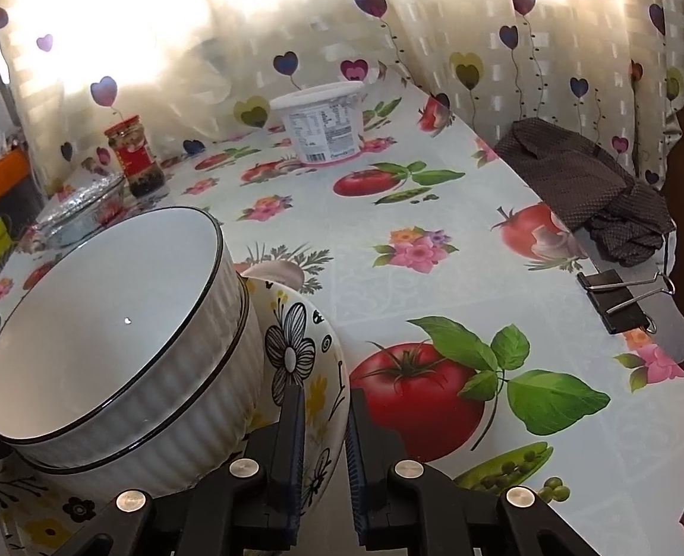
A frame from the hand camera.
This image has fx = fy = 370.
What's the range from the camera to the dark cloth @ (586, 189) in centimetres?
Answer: 48.9 centimetres
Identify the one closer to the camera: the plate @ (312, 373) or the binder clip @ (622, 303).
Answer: The plate
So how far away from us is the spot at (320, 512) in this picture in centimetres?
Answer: 12.6 centimetres
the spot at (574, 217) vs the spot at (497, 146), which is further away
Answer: The spot at (497, 146)
